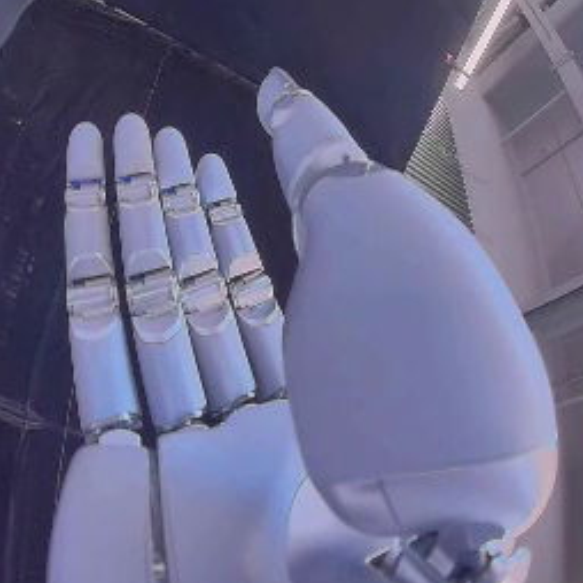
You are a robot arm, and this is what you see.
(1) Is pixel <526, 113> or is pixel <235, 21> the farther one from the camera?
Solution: pixel <526, 113>
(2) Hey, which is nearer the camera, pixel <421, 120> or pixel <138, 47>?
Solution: pixel <138, 47>
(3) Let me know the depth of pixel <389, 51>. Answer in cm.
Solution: around 91 centimetres
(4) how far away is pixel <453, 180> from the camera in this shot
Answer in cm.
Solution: around 156 centimetres
